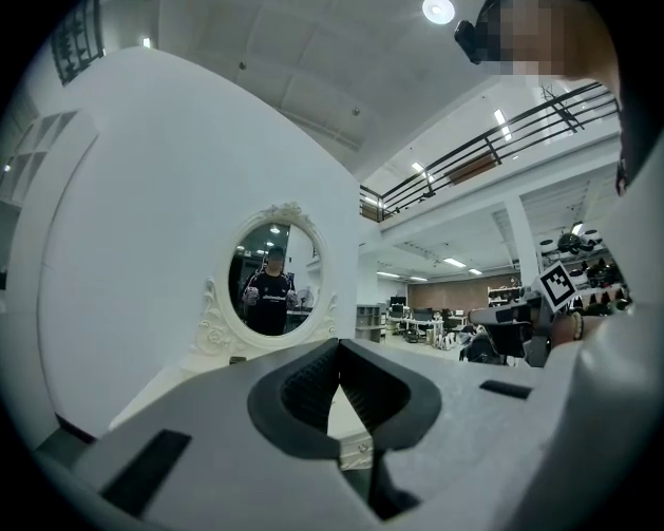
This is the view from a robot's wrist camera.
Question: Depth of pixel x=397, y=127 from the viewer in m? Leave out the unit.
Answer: 2.99

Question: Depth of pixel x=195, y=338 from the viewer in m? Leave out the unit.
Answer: 0.50

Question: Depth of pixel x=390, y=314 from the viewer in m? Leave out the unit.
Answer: 5.00

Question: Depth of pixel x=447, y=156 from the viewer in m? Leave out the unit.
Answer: 2.18

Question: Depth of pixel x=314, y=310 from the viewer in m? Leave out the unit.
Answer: 0.79

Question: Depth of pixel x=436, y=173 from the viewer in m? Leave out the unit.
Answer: 2.41

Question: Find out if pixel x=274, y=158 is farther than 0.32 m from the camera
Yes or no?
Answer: yes

